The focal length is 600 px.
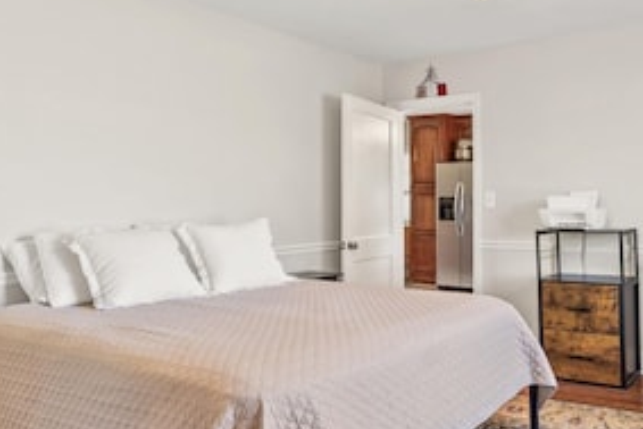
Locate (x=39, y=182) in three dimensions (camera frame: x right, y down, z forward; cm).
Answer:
(-128, -16, 326)

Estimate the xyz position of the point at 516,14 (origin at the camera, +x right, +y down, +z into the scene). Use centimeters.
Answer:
(127, -130, 366)

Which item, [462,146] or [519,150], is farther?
[462,146]

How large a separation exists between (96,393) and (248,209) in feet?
7.02

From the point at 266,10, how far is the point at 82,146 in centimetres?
137

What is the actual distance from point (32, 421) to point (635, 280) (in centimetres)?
332

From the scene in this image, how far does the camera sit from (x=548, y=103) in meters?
4.15

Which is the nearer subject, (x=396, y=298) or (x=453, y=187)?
(x=396, y=298)

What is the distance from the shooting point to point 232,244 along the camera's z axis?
344 centimetres

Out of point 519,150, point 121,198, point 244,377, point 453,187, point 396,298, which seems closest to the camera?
point 244,377

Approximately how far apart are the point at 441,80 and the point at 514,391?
117 inches

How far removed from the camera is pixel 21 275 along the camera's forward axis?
3079 millimetres

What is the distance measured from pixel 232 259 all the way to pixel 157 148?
82cm

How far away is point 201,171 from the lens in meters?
3.90

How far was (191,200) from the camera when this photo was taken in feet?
12.6

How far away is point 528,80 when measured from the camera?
14.0ft

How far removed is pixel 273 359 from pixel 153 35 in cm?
244

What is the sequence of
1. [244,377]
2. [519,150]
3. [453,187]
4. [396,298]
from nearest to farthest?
[244,377], [396,298], [519,150], [453,187]

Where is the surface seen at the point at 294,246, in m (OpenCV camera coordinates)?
(-0.14, 0.22, 4.48)

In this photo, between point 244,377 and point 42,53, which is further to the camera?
point 42,53

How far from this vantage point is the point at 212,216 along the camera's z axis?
3.97 m

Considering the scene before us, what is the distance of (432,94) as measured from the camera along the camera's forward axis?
4859 mm

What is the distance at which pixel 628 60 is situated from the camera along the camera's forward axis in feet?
12.3
